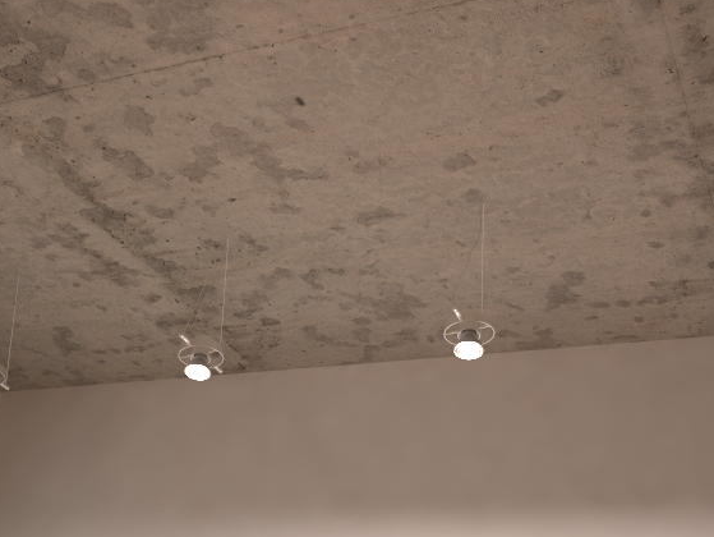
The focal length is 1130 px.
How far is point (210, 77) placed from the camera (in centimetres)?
285

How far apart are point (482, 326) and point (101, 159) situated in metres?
1.18

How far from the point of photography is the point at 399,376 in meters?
3.99

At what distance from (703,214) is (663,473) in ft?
2.76

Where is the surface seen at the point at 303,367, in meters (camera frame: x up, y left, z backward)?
(-0.37, 0.20, -4.17)

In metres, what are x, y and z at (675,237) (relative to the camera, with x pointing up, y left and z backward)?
(0.08, -0.88, -3.15)

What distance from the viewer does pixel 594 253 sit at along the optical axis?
328cm

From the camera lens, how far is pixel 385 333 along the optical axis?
3.86m

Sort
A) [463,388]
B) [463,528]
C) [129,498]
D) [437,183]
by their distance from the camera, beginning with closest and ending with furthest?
1. [437,183]
2. [463,528]
3. [463,388]
4. [129,498]

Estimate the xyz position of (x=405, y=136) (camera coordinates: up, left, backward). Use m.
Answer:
(0.34, -0.12, -2.94)

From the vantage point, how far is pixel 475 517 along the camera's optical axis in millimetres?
3570

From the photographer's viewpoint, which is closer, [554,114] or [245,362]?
[554,114]

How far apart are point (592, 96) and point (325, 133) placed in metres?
0.69

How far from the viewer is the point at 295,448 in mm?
4002

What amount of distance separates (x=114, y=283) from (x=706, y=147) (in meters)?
1.99

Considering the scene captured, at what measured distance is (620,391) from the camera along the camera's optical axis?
360cm

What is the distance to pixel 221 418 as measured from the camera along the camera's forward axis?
4213 mm

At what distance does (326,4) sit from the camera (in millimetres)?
2588

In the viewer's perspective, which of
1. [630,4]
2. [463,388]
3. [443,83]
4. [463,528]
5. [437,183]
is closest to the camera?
[630,4]

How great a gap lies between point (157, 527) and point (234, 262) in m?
1.12

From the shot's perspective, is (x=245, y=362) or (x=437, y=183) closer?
(x=437, y=183)

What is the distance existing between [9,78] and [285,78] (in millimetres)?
737

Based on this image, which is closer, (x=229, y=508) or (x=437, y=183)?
(x=437, y=183)
